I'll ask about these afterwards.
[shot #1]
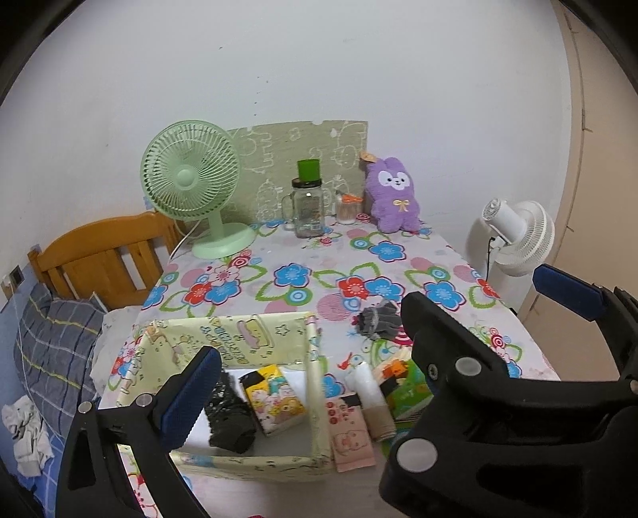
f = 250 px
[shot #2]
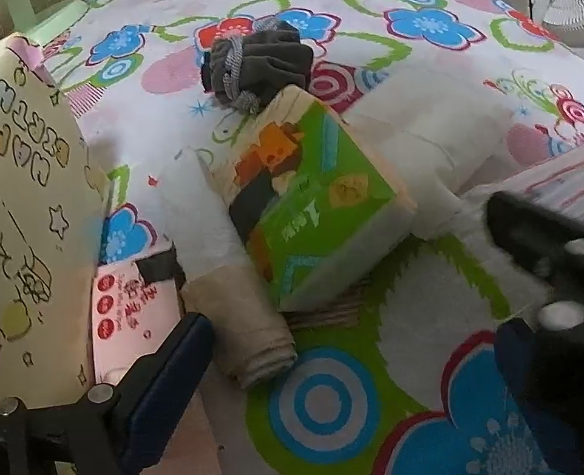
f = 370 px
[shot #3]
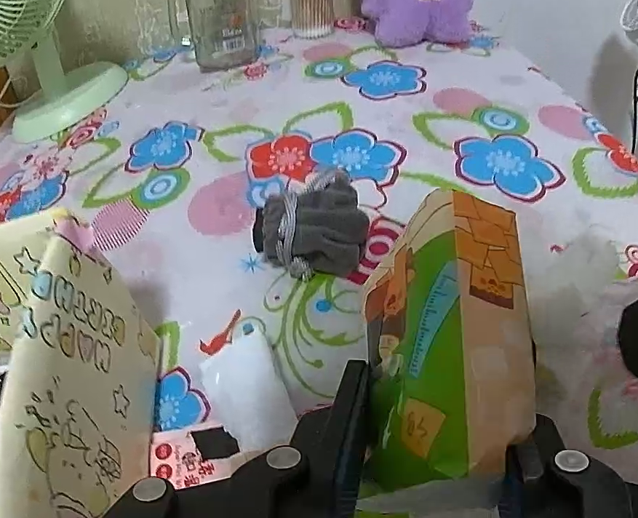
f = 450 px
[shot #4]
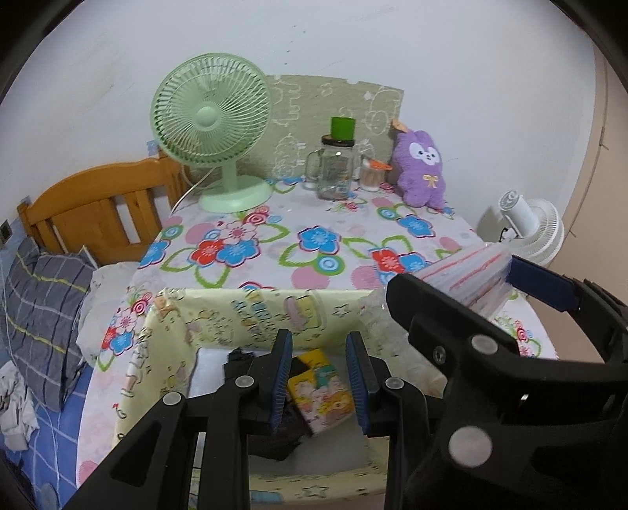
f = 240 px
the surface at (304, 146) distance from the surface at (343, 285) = 425 mm
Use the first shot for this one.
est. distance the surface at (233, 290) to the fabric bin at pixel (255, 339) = 219 mm
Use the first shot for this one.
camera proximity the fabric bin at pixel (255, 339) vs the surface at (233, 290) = the fabric bin at pixel (255, 339)
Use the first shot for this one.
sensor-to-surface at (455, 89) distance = 512 mm
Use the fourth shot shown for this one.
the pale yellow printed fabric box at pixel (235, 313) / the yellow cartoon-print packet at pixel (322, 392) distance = 102 mm
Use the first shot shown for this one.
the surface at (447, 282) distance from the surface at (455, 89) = 635 mm
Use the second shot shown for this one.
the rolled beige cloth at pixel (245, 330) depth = 121 mm
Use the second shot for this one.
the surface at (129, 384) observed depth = 82 mm
